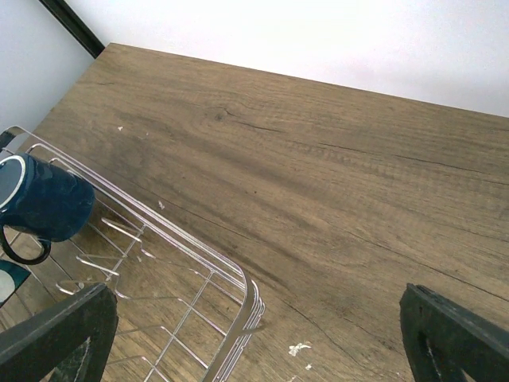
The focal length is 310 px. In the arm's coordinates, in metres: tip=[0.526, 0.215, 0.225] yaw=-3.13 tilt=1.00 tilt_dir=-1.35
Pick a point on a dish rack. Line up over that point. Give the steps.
Dish rack: at (192, 310)
Going straight down, the gripper lands at: (331, 347)
Gap right in the picture ≈ -0.138 m
Gap up in the picture ≈ 0.037 m
Picture right, in the arm's axes = (cos(yaw), sin(yaw)) = (cos(-3.13), sin(-3.13)) = (-1.000, -0.012)
Picture up, in the arm's axes = (-sin(yaw), cos(yaw)) = (0.012, -1.000)
Move = gap right × picture right + gap up × picture up = -0.138 × (-1.000, -0.012) + 0.037 × (0.012, -1.000) = (0.138, -0.035) m
Goal = tip + move = (0.526, 0.215) + (0.138, -0.035) = (0.664, 0.180) m
Length of the move = √(0.138² + (-0.035)²) = 0.142 m
Lined up before moving (within 0.02 m)? 0.142 ≥ 0.02, so no
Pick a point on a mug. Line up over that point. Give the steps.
Mug: at (46, 202)
Going straight down, the gripper lands at: (331, 347)
Gap right in the picture ≈ -0.296 m
Gap up in the picture ≈ 0.148 m
Picture right, in the arm's axes = (cos(yaw), sin(yaw)) = (cos(-3.13), sin(-3.13)) = (-1.000, -0.012)
Picture up, in the arm's axes = (-sin(yaw), cos(yaw)) = (0.012, -1.000)
Move = gap right × picture right + gap up × picture up = -0.296 × (-1.000, -0.012) + 0.148 × (0.012, -1.000) = (0.298, -0.144) m
Goal = tip + move = (0.526, 0.215) + (0.298, -0.144) = (0.824, 0.071) m
Length of the move = √(0.298² + (-0.144)²) = 0.331 m
Lined up before moving (within 0.02 m)? 0.331 ≥ 0.02, so no
